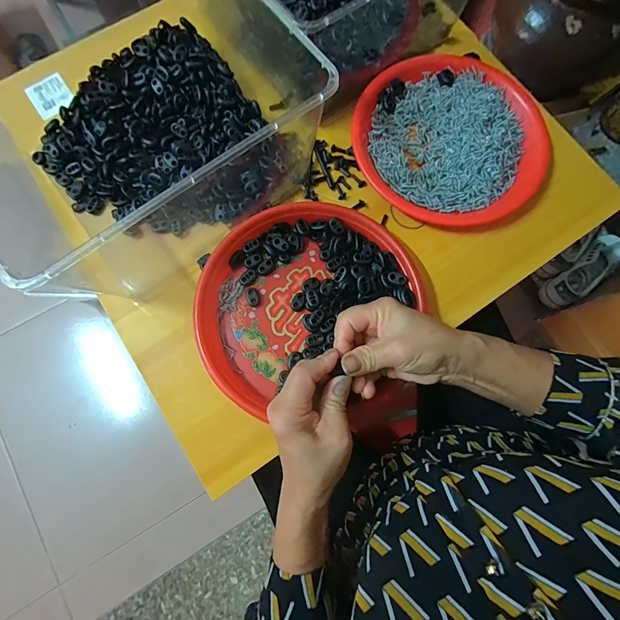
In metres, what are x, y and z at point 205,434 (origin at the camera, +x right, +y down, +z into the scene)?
(-0.110, 0.131, 0.361)

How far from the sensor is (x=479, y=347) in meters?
0.285

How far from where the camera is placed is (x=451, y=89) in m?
0.430

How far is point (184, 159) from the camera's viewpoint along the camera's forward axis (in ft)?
1.293

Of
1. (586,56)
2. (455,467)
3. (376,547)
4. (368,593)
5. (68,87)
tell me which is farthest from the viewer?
(586,56)

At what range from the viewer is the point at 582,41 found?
0.831 m

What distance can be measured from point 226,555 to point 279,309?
0.711 m

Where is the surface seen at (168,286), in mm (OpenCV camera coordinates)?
(-161, -27, 388)

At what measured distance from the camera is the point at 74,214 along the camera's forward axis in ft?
1.339

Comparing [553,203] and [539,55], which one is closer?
[553,203]

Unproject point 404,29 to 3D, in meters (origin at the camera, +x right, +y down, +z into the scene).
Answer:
(0.120, -0.358, 0.436)

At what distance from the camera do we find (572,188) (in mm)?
434

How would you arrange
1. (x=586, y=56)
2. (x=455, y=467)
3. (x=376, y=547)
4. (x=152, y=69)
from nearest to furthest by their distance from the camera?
(x=376, y=547), (x=455, y=467), (x=152, y=69), (x=586, y=56)

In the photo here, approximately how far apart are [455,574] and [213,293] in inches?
12.22

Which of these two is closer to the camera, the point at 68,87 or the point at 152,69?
the point at 152,69

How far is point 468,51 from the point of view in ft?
1.527

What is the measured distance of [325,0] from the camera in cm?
39.7

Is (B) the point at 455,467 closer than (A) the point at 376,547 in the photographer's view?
No

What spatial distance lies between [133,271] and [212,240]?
0.096 m

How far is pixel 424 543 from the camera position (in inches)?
9.11

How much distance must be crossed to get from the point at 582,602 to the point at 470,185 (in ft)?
1.229

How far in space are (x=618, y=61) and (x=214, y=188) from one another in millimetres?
1039

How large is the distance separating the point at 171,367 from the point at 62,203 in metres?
0.243
